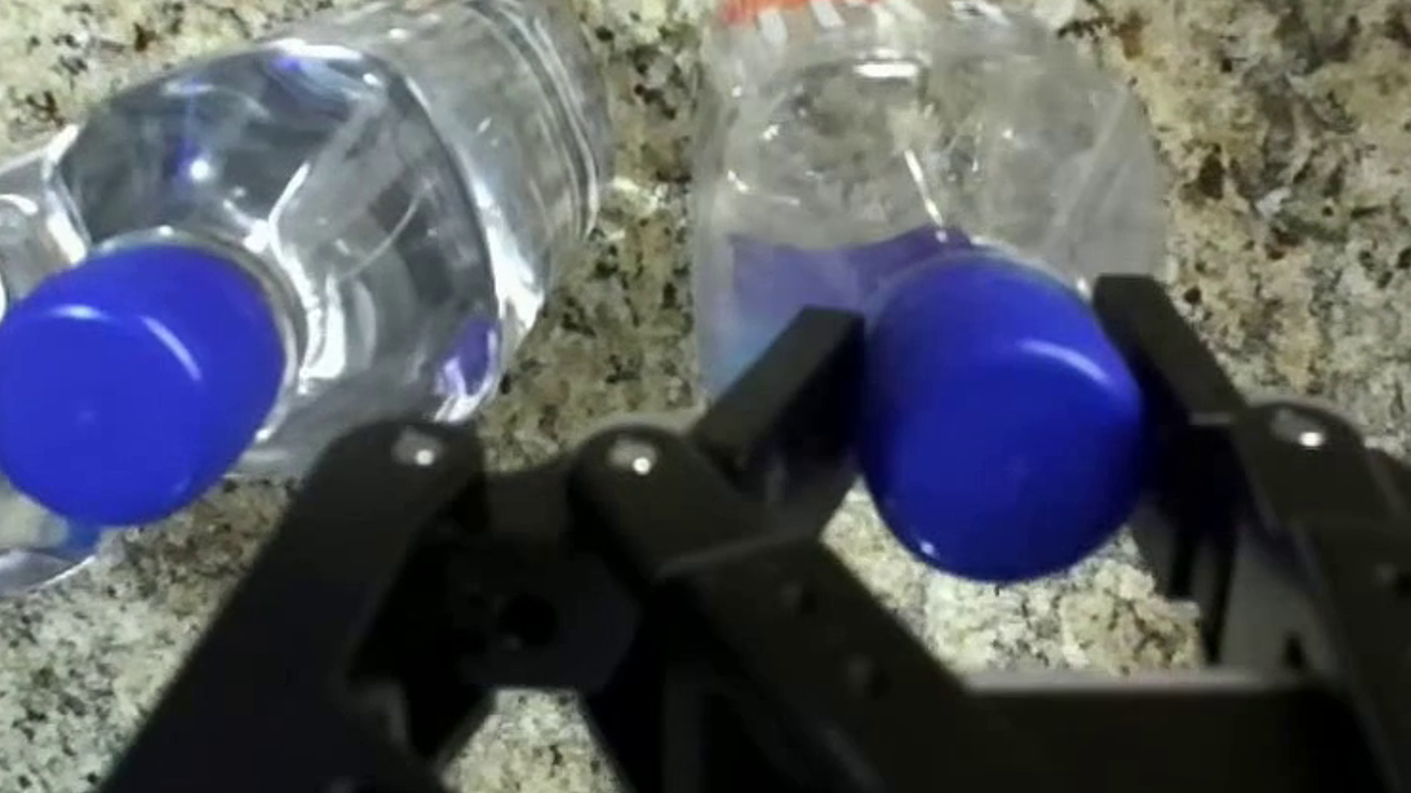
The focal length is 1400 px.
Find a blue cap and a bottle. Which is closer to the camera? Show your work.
Blue cap: at (130, 368), depth ≈ 15.4 cm
Bottle: at (927, 162), depth ≈ 18.9 cm
Comparison: 15.4 < 18.9
Answer: blue cap
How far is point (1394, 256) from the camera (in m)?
0.321
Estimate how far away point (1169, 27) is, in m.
0.311
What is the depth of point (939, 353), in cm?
14.0
